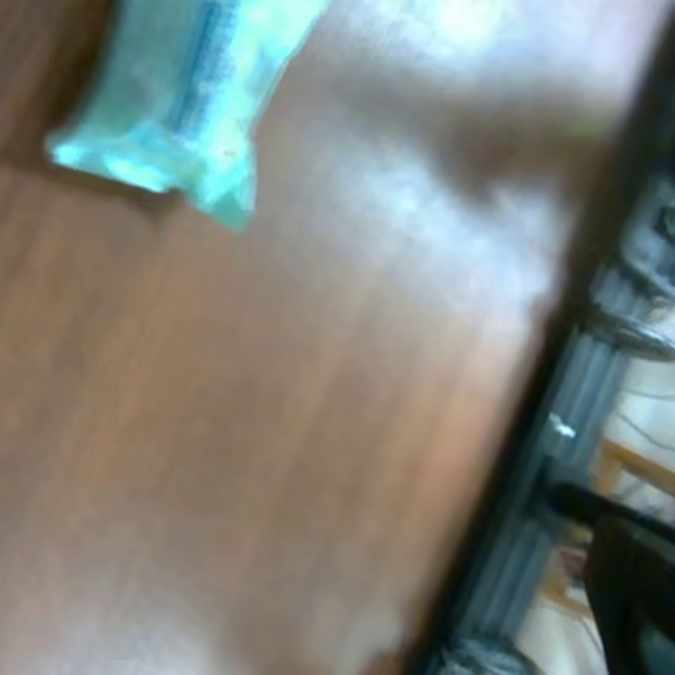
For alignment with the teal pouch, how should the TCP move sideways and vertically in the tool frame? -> Along its own axes, the gripper should go toward the teal pouch by 4.8 cm left and 4.3 cm up.
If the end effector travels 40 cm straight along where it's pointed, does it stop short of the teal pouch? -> no
